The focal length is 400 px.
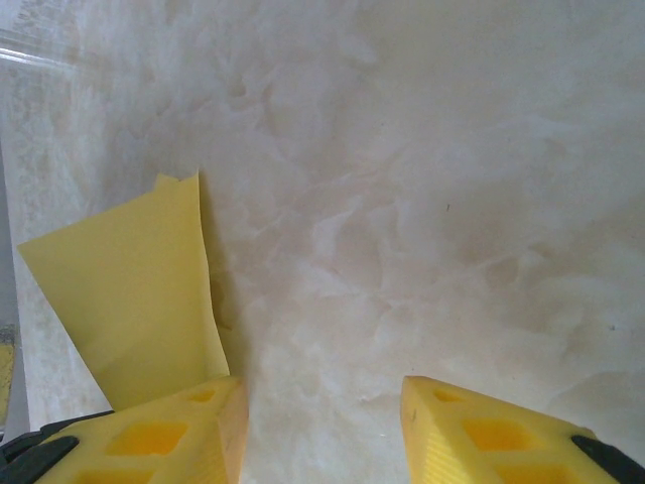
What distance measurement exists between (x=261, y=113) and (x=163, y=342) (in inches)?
4.88

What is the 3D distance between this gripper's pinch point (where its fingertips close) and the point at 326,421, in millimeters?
70

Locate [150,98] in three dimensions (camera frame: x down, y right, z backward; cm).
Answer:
(-9.0, -10.4, -23.9)

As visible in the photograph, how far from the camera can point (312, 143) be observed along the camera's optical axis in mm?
150

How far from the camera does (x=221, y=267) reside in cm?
19.8

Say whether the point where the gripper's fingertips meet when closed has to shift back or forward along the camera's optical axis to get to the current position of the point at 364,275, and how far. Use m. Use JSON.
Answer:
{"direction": "forward", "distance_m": 0.044}

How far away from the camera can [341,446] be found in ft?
0.49

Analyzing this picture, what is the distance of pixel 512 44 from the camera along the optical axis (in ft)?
0.33

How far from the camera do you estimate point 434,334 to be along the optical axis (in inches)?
4.74

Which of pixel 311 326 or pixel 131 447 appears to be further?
pixel 311 326

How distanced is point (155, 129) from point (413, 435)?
0.734 ft

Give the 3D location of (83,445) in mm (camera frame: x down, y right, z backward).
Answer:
(31, -38, -62)

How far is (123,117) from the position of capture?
0.27m

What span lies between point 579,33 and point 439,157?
4.3cm

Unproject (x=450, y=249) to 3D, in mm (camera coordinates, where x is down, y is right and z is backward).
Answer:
(1, 37, -115)

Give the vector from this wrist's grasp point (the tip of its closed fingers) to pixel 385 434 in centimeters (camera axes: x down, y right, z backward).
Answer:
(2.9, 2.1, -4.2)

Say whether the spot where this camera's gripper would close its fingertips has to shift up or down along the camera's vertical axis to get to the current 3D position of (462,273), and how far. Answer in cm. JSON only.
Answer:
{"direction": "up", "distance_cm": 2.7}

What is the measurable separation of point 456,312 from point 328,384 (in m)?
0.06

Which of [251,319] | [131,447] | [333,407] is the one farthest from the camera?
[251,319]

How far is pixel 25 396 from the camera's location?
59.4 cm

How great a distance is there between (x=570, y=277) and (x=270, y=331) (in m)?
0.12

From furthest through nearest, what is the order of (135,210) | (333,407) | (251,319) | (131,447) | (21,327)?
(21,327) > (135,210) > (251,319) > (333,407) > (131,447)

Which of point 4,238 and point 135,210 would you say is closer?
point 135,210

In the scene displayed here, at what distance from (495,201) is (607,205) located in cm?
2.5

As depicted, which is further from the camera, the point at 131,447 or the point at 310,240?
the point at 310,240

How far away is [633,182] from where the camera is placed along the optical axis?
8.6 centimetres

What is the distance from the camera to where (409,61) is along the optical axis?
12.0 centimetres
